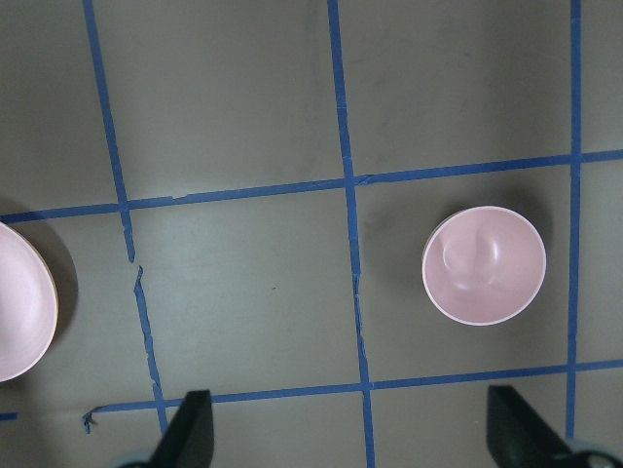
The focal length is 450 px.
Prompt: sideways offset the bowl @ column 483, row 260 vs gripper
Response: 6.7 inches right

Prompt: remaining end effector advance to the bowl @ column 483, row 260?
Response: 13.0 inches

